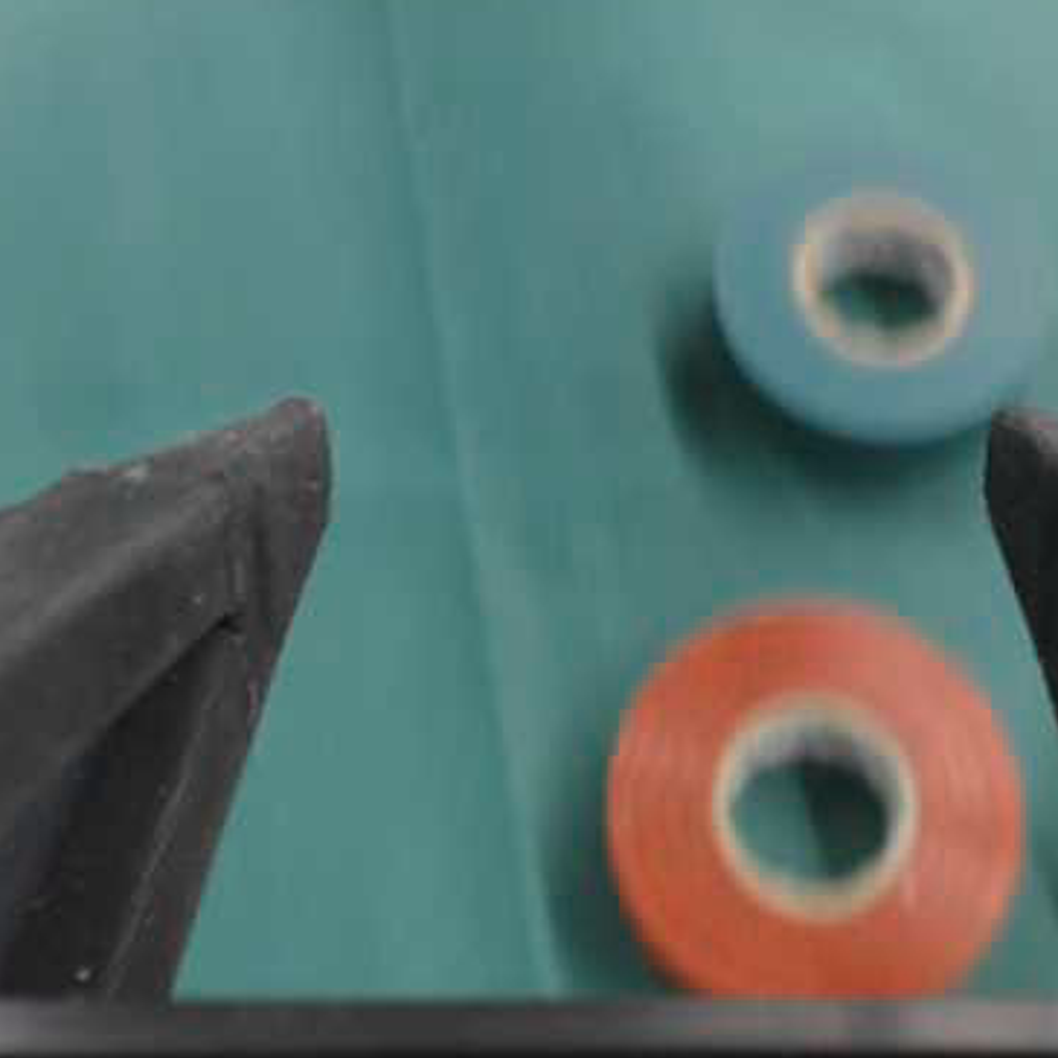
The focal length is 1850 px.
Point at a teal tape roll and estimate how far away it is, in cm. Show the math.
Location: (882, 295)
Opposite edges: (719, 302), (1044, 302)
Size in pixels = 1044 − 719 = 325 px
Actual size ≈ 6.8 cm
Distance = focal length × actual size / size in pixels = 1850 × 6.8 / 325 = 38.7 cm
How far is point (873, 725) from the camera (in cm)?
33.7
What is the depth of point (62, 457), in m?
0.38
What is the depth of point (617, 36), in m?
0.44
